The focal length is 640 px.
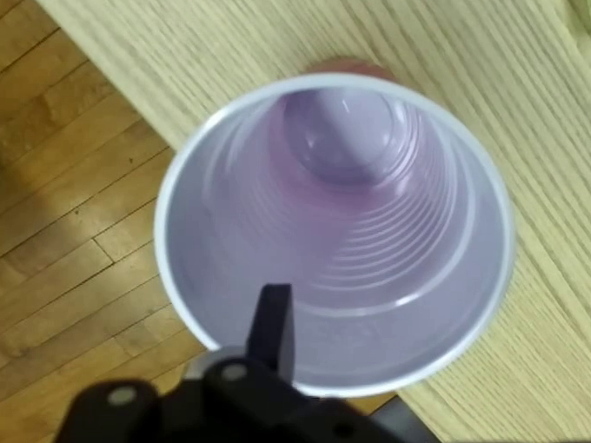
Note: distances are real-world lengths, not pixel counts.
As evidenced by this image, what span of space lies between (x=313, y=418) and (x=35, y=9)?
1.014 meters

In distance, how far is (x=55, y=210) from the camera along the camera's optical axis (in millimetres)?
1099

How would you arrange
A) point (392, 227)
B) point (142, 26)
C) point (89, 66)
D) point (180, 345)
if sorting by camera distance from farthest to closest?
point (180, 345), point (89, 66), point (142, 26), point (392, 227)

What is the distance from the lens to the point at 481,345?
30.6 centimetres

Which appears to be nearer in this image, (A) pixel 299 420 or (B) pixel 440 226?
(A) pixel 299 420

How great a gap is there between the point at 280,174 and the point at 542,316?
146 millimetres

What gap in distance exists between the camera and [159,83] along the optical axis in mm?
272

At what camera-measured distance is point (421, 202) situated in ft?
0.778

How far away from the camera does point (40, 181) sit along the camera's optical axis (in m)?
1.081

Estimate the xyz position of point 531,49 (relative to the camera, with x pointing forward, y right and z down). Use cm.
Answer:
(25.0, 9.4, -6.9)

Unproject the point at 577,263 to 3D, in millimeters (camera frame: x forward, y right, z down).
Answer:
(284, 130, 19)

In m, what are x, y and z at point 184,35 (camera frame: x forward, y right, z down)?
(0.263, -0.044, -0.075)

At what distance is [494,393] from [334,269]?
146mm

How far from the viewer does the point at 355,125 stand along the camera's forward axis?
0.266 metres

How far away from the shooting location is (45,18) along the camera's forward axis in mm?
975

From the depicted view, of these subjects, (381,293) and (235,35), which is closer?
(381,293)

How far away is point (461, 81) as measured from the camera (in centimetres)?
25.8

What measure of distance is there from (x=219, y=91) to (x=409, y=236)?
10.4cm

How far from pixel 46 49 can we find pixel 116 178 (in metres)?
0.215

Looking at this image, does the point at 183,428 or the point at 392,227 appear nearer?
the point at 183,428

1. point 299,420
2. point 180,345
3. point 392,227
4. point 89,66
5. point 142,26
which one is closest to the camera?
point 299,420

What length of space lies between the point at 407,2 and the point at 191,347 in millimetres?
1015

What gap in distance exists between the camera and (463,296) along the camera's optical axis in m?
0.184
